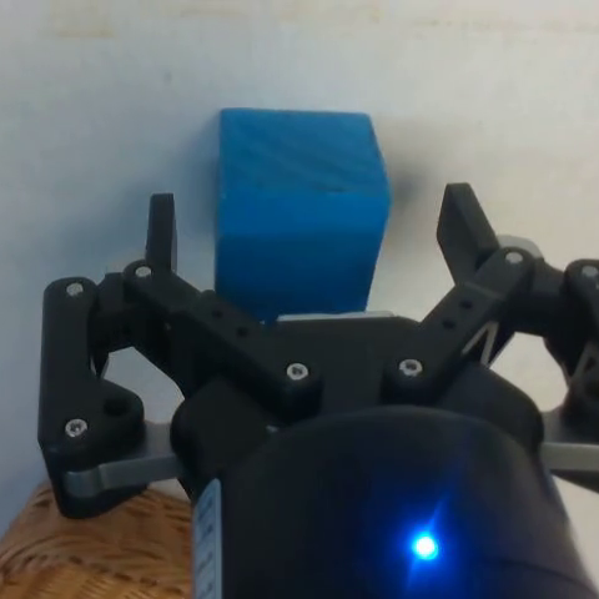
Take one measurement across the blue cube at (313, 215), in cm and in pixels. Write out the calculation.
True size: about 4.6 cm
Opposite edges: (219, 213), (386, 217)
Size in pixels = sqrt((386 - 219)^2 + (217 - 213)^2) = 167 px
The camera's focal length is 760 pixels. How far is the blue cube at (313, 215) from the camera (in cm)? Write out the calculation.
Distance from the camera = focal length * true size / size in pixels = 760 * 4.6 / 167 = 20.9 cm
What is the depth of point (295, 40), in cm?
23.5
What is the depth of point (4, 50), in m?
0.237
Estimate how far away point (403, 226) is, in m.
0.280
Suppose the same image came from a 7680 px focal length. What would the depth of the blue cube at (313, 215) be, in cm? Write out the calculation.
Distance from the camera = focal length * true size / size in pixels = 7680 * 4.6 / 167 = 211.5 cm
